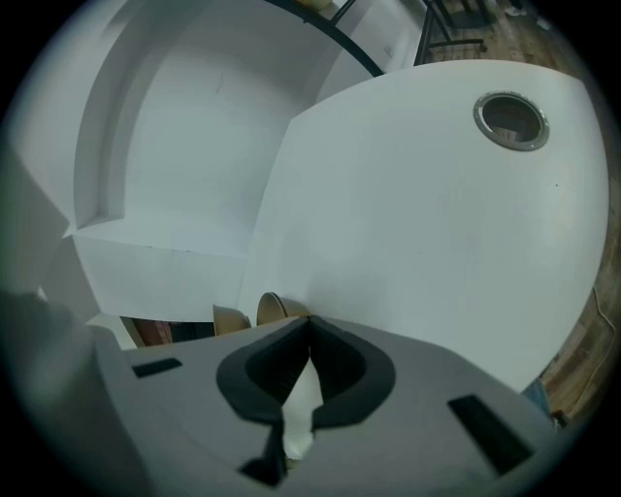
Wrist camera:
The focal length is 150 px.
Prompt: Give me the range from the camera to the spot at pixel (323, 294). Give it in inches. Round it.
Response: 7 inches.

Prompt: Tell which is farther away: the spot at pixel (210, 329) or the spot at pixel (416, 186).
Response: The spot at pixel (210, 329).

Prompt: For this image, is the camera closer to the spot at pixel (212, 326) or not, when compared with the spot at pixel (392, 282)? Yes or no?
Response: No.

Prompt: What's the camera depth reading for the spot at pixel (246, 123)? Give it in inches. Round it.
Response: 17 inches.

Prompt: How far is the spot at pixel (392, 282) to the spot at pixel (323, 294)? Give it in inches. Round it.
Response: 4 inches.

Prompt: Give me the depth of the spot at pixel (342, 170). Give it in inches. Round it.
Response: 7 inches.

